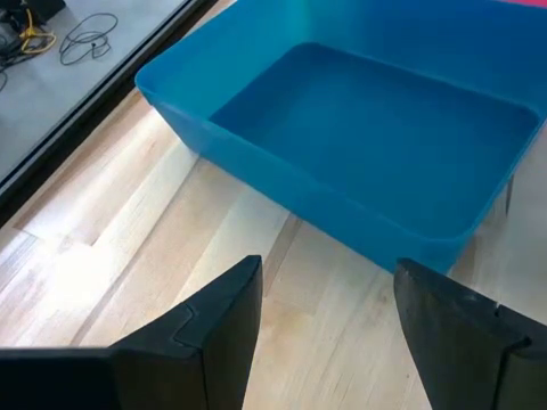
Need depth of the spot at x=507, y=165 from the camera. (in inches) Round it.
9
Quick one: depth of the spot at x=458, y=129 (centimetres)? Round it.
26
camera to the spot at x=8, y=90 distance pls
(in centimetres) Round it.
241
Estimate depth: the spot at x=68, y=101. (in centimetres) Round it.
216
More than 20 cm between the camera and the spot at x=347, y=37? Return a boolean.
True
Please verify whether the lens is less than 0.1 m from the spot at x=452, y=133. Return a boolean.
False
